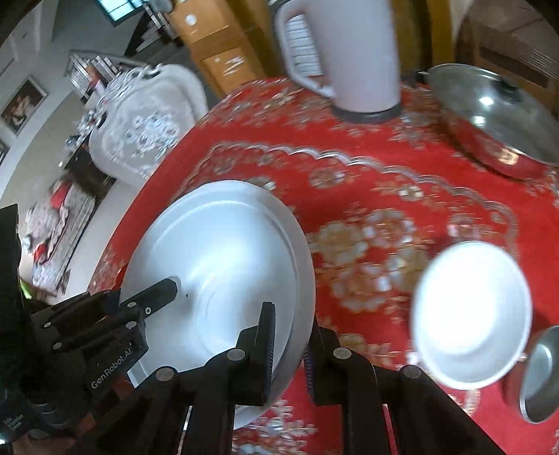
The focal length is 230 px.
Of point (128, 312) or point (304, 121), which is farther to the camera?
point (304, 121)

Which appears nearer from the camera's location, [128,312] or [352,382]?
[352,382]

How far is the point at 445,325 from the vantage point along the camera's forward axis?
0.169 m

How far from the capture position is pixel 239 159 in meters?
0.417

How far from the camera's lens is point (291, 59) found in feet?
0.960

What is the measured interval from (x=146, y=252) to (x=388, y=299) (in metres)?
0.228

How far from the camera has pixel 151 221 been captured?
1.411 ft

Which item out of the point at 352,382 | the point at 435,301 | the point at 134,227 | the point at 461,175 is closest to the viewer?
the point at 352,382

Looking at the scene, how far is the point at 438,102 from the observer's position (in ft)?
0.771

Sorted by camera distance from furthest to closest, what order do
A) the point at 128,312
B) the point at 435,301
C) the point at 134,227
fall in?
1. the point at 134,227
2. the point at 435,301
3. the point at 128,312

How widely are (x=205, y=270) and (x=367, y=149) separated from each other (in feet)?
0.945

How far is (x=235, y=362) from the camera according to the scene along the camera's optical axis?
6.8 centimetres

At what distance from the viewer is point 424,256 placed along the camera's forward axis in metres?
0.220

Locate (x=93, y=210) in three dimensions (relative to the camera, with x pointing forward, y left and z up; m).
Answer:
(2.538, 2.637, 0.320)

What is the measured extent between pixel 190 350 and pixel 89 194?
3491mm

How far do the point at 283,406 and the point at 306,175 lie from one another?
0.302 metres

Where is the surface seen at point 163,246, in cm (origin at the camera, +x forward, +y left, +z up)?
(16.0, 8.8, -1.3)

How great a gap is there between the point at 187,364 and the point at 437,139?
0.430m

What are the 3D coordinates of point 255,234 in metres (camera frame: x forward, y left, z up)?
(0.145, 0.015, -0.004)

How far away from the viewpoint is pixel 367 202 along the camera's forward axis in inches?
10.98

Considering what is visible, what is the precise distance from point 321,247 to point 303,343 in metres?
0.192

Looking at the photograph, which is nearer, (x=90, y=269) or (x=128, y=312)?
(x=128, y=312)

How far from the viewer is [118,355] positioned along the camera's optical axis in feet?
0.261
